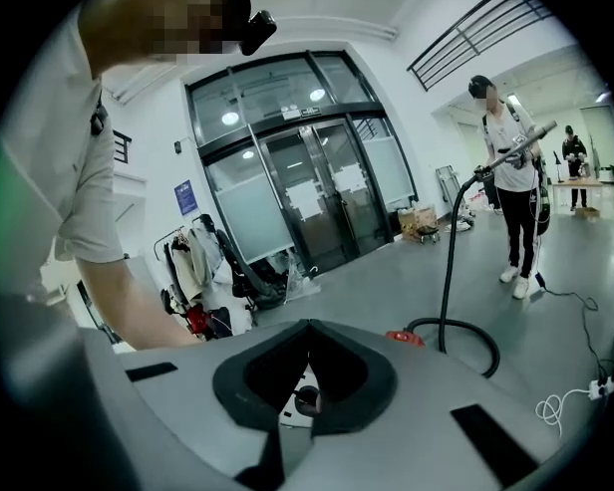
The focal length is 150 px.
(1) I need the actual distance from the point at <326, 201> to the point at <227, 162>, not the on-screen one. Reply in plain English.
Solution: Around 1.71 m.
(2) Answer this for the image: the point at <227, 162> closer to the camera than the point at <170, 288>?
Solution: no
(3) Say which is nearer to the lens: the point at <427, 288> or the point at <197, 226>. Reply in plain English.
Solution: The point at <427, 288> is closest.
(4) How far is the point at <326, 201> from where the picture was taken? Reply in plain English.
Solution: It's about 2.34 m away.
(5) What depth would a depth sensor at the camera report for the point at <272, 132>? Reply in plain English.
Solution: Somewhere near 2.04 m.
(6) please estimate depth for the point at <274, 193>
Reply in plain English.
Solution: Close to 2.20 m.
